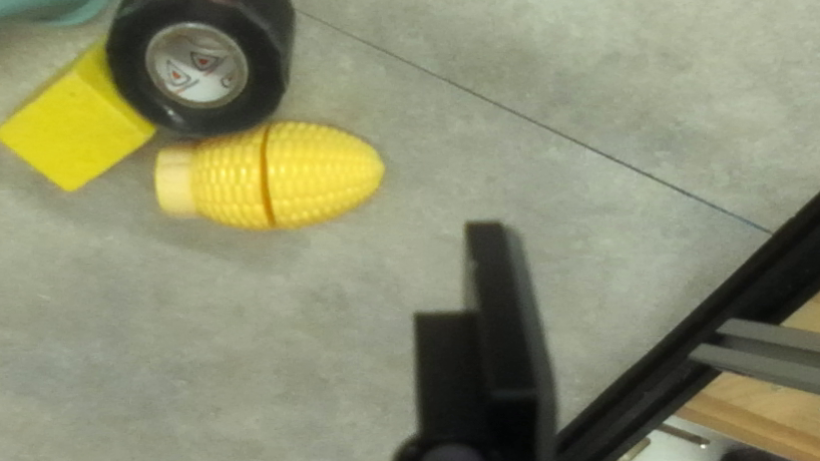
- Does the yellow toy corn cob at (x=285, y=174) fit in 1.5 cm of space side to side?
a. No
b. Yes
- a. No
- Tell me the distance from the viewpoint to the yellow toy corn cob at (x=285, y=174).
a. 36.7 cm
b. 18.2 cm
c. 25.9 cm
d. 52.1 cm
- a. 36.7 cm
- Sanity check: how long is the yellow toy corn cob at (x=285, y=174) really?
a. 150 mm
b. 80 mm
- b. 80 mm
